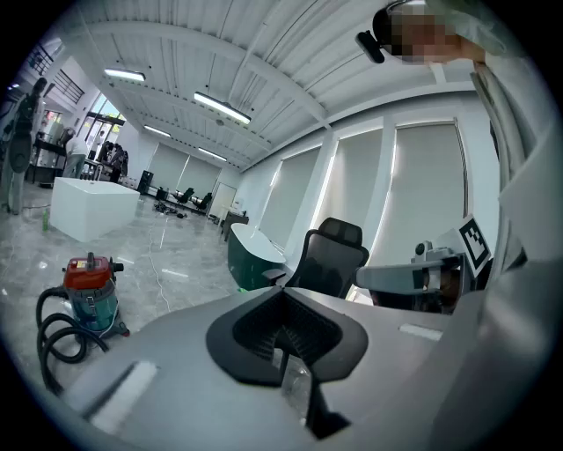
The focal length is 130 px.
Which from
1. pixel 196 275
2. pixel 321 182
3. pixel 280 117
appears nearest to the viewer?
pixel 196 275

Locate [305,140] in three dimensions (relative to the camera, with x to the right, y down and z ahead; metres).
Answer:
(0.520, -1.753, 2.506)

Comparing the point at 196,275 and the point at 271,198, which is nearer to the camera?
the point at 196,275

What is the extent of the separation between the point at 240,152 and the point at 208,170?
1.493m

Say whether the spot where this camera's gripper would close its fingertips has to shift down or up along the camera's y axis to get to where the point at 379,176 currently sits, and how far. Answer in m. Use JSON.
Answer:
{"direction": "up", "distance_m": 0.540}

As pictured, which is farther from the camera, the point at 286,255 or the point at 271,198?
the point at 271,198

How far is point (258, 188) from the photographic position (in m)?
3.835

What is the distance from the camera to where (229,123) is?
2727 millimetres

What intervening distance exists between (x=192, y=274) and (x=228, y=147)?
4650 millimetres

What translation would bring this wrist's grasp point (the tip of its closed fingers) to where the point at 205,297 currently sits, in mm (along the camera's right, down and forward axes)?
(-766, 688, 1013)

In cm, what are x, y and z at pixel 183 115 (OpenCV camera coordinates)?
(-283.3, -313.1, 267.3)

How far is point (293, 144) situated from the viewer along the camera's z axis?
2883 mm

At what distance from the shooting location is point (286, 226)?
2440 mm

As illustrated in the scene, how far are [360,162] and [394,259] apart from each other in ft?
4.127

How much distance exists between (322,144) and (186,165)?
505.7 cm

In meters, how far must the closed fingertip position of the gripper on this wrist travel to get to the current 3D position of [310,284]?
0.979

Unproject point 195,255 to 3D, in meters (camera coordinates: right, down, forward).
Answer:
(-1.381, 0.511, 1.903)

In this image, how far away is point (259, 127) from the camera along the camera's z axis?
9.068 ft

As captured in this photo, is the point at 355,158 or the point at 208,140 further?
the point at 208,140

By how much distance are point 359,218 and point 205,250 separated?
251.9cm

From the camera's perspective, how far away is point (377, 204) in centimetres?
112.5

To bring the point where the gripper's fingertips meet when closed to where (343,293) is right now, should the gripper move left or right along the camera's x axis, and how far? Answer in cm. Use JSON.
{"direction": "right", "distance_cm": 45.9}

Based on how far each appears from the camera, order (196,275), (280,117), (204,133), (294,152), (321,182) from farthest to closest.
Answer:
(204,133) → (294,152) → (280,117) → (321,182) → (196,275)

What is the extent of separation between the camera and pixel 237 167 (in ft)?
15.900

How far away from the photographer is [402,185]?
1.029m

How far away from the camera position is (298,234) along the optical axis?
185.7cm

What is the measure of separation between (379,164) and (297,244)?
4.599 feet
